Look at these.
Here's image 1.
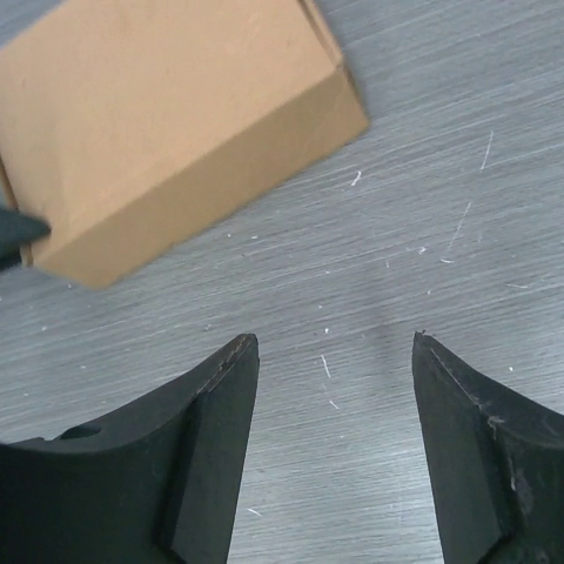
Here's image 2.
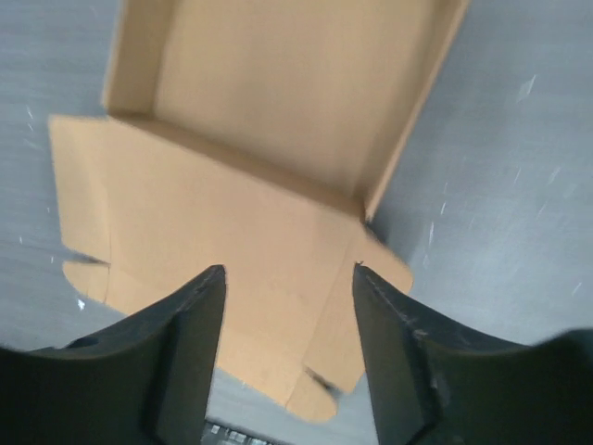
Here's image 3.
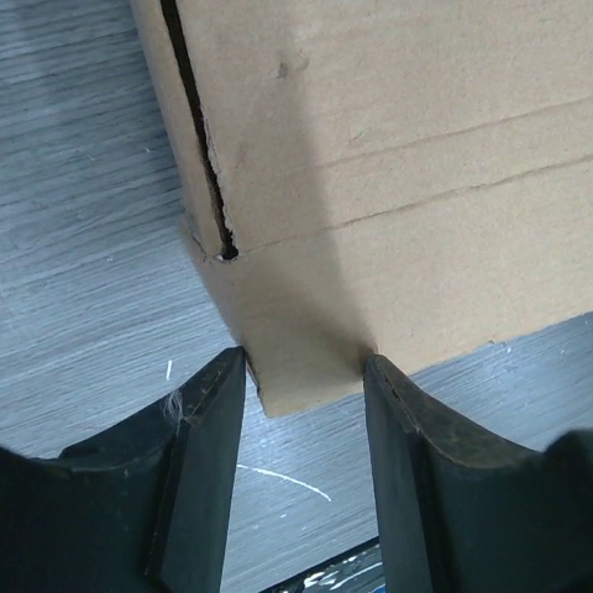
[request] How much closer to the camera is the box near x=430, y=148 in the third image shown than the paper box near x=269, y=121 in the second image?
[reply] 0.229 meters
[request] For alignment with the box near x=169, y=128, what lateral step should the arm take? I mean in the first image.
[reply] left by 0.110 meters
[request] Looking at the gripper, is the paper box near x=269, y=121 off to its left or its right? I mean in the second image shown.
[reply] left
